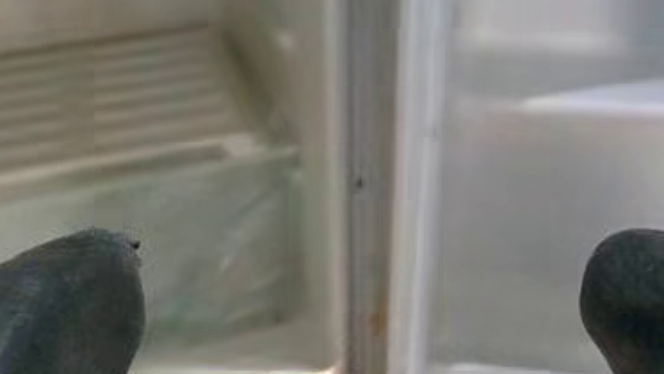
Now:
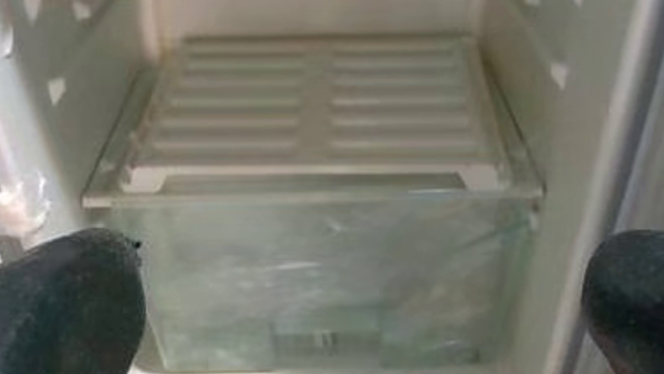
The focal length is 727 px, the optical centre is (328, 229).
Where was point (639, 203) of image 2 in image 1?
[365, 135]
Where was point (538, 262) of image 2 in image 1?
[308, 213]
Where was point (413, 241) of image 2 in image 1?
[194, 217]
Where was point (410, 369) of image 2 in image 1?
[220, 342]
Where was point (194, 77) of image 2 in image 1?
out of view
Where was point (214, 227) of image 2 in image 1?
out of view
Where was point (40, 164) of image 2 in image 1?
out of view
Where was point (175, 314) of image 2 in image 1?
out of view
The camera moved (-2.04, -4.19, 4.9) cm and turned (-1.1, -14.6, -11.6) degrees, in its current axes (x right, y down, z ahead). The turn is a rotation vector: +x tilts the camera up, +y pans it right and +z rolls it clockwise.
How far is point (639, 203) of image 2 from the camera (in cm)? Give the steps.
Same point in image 1: (365, 135)
Lens distortion: small
Without the rotation = (365, 135) rotated by (1.1, 14.6, 11.6) degrees = (578, 145)
Parallax in x = 578 - 639 = -61 px
Pixels from centre = 578 - 328 = 250 px
Depth = (focal length × move right - pixels from centre × move ahead) / parallax = (727 × (-2.04) - 250 × 4.9) / (-61) = (-1483.08 - 1225) / (-61) = -2708.08 / (-61) = 44.4 cm
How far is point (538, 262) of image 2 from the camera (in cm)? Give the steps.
Same point in image 1: (308, 213)
Lens distortion: small
Without the rotation = (308, 213) rotated by (1.1, 14.6, 11.6) degrees = (500, 214)
Parallax in y = 214 - 262 = -48 px
Pixels from centre = 214 - 229 = -15 px
Depth = (focal length × move down - pixels from centre × move ahead) / parallax = (727 × (-4.19) - (-15) × 4.9) / (-48) = (-3046.13 - (-73.5)) / (-48) = -2972.63 / (-48) = 61.9 cm
